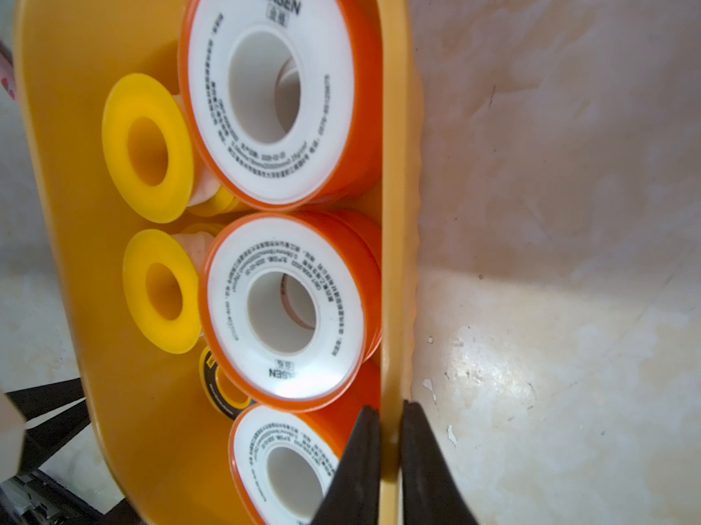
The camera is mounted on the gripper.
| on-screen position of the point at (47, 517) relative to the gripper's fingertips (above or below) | below |
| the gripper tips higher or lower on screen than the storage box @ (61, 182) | lower |
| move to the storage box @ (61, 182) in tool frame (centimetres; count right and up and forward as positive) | -15.2, 5.6, 7.0 |
